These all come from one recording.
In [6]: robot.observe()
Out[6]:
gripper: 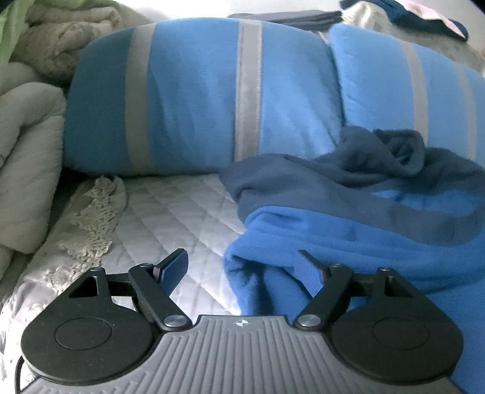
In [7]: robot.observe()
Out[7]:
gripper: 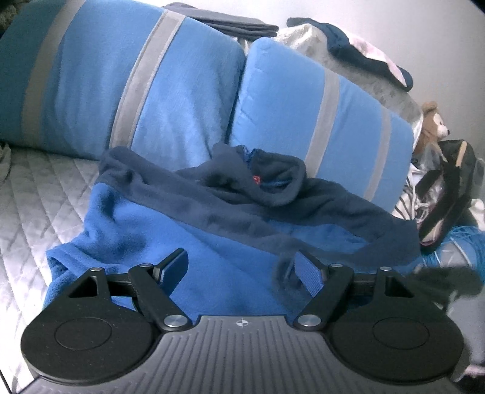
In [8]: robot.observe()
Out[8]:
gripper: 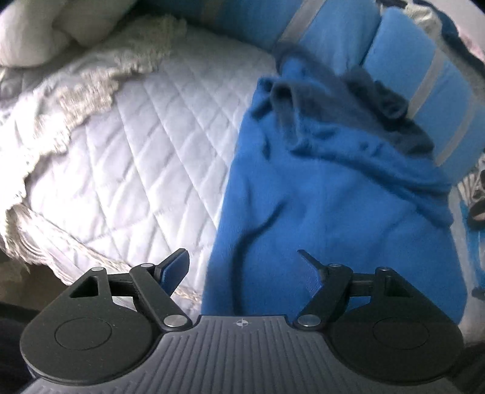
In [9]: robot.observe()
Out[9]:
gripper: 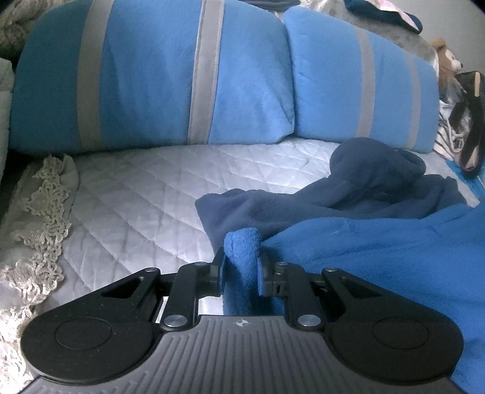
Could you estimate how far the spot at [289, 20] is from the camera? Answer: 0.374 metres
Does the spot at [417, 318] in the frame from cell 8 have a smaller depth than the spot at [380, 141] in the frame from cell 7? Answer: yes
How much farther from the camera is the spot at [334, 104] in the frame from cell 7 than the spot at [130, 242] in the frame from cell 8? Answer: 0.273 metres
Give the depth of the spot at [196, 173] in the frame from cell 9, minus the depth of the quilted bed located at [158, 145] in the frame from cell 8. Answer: 0.120 metres
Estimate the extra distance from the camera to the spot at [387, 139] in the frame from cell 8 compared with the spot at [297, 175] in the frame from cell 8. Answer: 0.112 metres
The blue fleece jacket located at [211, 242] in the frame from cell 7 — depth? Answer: 0.260 metres
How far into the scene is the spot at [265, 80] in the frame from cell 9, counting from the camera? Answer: 0.366 metres
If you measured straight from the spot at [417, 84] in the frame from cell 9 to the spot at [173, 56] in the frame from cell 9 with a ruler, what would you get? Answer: 0.655 metres
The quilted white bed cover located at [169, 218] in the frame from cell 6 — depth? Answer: 0.325 metres
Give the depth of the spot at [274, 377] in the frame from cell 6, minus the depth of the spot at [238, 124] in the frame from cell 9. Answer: -0.349 metres
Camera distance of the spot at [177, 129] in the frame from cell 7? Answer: 0.363 metres
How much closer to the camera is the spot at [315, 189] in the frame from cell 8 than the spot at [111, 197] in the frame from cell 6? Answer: 0.112 metres
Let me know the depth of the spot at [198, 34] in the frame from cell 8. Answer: 0.399 metres
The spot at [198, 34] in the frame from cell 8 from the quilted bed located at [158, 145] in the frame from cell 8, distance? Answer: 0.370 metres
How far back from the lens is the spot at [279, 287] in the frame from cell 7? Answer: 0.242 metres
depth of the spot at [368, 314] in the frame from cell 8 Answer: 0.057 metres
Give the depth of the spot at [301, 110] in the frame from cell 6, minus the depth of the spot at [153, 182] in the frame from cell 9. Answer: 0.054 metres
